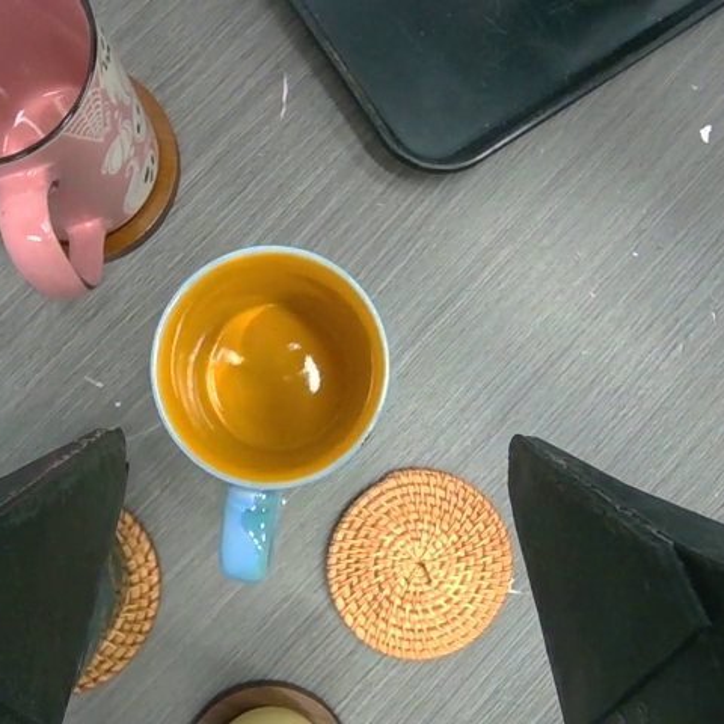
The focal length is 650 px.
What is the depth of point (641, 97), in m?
0.370
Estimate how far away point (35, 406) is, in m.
0.344
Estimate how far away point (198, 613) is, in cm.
34.3
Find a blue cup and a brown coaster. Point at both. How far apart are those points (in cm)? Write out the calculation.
Blue cup: at (270, 340), depth ≈ 33.6 cm
Brown coaster: at (141, 592), depth ≈ 33.7 cm
Gap in the image plane ≈ 14.7 cm
Depth gap = 33.7 - 33.6 = 0.1 cm
Total distance = sqrt(gap in the image plane^2 + depth gap^2) = sqrt(14.7^2 + 0.1^2) = 14.7 cm
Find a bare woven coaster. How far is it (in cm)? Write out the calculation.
Pixel: (421, 549)
Edges: (347, 625), (491, 506)
Size in pixels = sqrt((491 - 347)^2 + (625 - 506)^2) = 187 px
Actual size ≈ 9.9 cm
Distance from the camera = focal length * actual size / size in pixels = 650 * 9.9 / 187 = 34.4 cm
